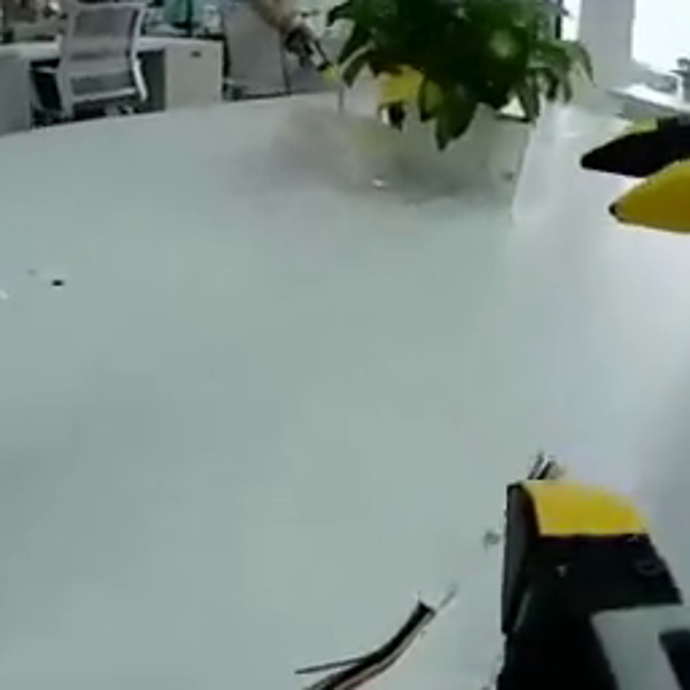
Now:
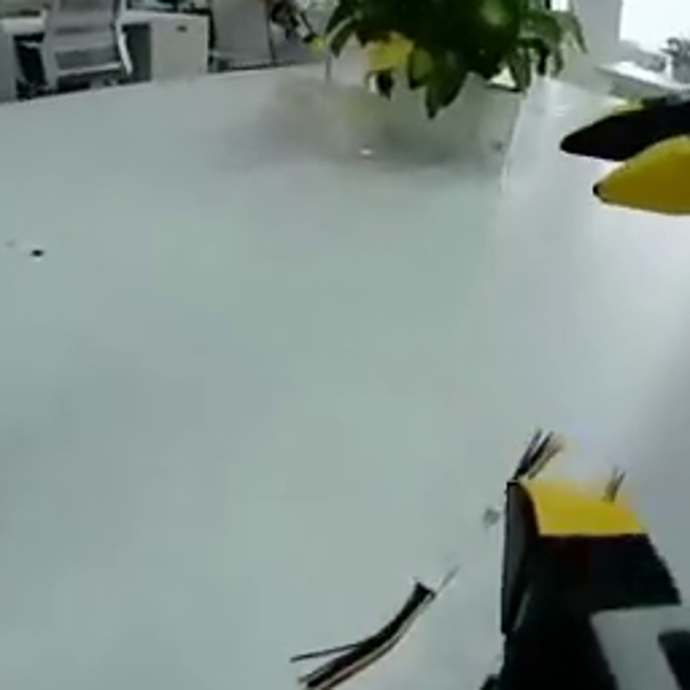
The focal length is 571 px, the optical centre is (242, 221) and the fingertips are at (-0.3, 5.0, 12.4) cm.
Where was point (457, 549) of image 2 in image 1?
[458, 572]
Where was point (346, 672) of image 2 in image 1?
[349, 684]
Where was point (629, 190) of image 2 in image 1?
[643, 209]
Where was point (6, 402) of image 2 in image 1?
[19, 423]
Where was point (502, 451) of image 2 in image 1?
[506, 474]
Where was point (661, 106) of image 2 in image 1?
[673, 126]
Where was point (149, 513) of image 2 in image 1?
[158, 533]
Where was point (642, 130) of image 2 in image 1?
[656, 149]
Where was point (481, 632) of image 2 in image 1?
[481, 643]
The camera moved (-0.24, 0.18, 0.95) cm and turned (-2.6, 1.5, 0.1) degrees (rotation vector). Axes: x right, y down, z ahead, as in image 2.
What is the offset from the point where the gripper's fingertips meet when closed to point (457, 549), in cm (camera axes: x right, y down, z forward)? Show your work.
Match in image 1: (458, 572)
Lens distortion: too large to triangulate
Depth by eye ≈ 22.0 cm
Right of the camera ≈ 10.0 cm
Down from the camera ≈ 15.3 cm
From the fingertips = (right, down, depth) - fingertips = (10.0, 15.3, 22.0) - (-0.3, 5.0, 12.4) = (10.3, 10.3, 9.6) cm
Would the fingertips close on that exact spot? no
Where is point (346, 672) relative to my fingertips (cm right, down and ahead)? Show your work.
Match in image 1: (349, 684)
Lens distortion: too large to triangulate
Depth by eye ≈ 16.7 cm
Right of the camera ≈ 4.0 cm
Down from the camera ≈ 17.5 cm
From the fingertips = (right, down, depth) - fingertips = (4.0, 17.5, 16.7) - (-0.3, 5.0, 12.4) = (4.3, 12.5, 4.3) cm
Would the fingertips close on that exact spot? no
